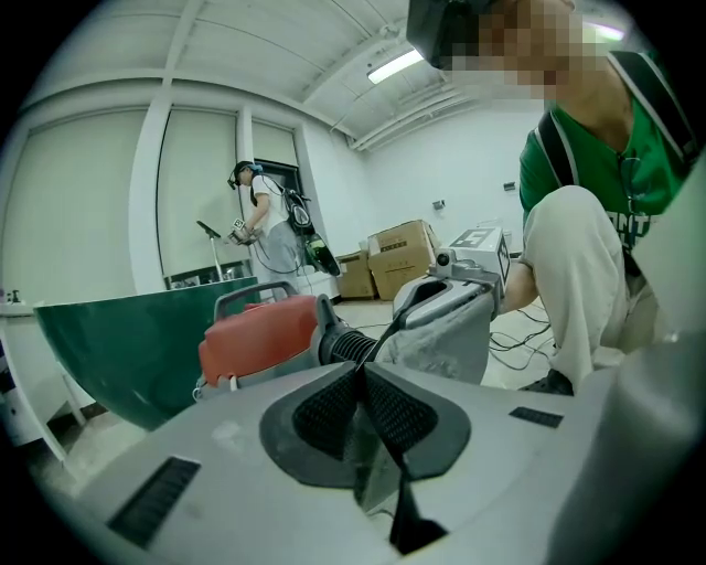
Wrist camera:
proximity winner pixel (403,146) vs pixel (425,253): pixel (425,253)
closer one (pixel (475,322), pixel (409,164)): pixel (475,322)
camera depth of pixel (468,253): 20cm
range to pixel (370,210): 281cm
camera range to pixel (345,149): 248cm
